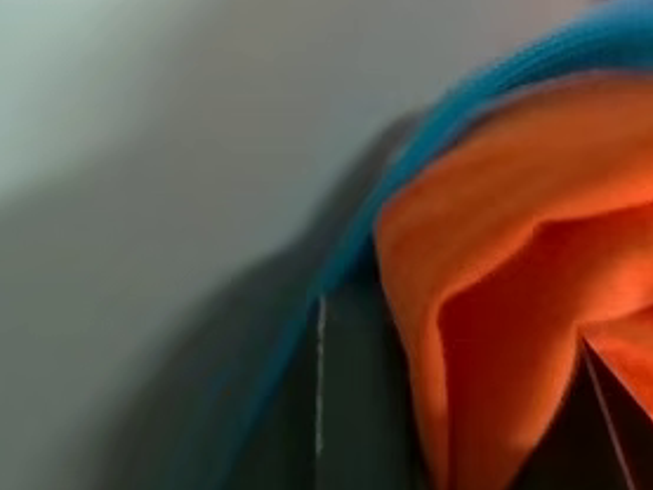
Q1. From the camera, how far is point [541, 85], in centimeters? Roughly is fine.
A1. approx. 10 cm

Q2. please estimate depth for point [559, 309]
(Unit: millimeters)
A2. approx. 67 mm

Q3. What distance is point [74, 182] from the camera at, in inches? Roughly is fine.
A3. approx. 3 in

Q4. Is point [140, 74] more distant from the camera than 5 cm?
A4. yes

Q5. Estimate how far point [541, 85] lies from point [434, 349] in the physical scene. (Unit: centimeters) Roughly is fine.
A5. approx. 4 cm

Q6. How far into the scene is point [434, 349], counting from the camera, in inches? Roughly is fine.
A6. approx. 3 in

